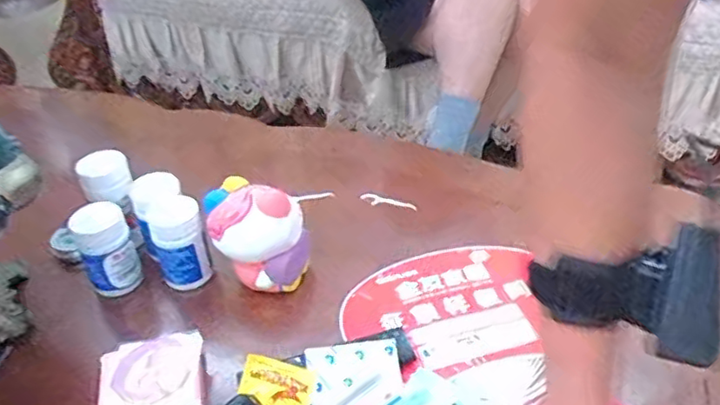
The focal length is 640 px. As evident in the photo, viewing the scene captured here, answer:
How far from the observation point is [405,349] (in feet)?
1.92

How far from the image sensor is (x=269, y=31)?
168.8 centimetres

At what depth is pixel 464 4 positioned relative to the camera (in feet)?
3.84

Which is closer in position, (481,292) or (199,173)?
(481,292)

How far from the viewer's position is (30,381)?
0.64 metres

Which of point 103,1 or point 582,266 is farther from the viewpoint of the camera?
point 103,1

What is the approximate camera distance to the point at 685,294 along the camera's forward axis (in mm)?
323

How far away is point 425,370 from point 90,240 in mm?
361

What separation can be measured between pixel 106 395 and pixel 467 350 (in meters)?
0.33

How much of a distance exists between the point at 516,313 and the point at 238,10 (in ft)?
4.39

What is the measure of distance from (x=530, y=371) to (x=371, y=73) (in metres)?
1.10

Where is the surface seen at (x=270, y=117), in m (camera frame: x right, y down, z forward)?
(-0.252, -0.240, 1.804)

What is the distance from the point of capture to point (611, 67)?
295 millimetres

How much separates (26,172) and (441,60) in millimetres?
856

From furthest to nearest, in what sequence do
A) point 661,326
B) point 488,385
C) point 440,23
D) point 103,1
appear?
point 103,1 → point 440,23 → point 488,385 → point 661,326

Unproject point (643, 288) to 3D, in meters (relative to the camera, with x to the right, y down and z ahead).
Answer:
(0.145, 0.044, 0.326)

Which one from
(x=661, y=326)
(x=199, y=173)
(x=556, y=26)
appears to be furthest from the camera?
(x=199, y=173)

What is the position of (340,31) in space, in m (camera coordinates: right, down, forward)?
(-0.047, -0.408, 1.523)

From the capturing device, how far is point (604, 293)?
0.33 metres

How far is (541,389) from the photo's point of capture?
55.6 cm

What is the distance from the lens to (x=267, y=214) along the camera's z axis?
25.09 inches

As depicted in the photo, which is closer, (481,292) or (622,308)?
(622,308)

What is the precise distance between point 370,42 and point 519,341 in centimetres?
108.4
